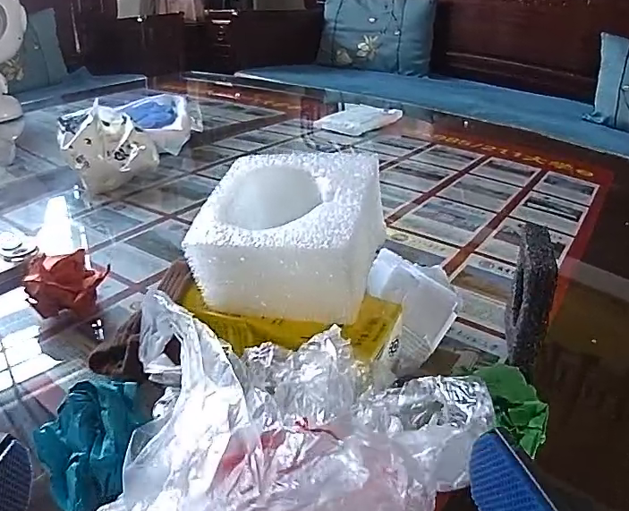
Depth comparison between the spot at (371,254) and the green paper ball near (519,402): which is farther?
the spot at (371,254)

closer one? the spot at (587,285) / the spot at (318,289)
the spot at (318,289)

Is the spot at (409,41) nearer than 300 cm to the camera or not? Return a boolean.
true

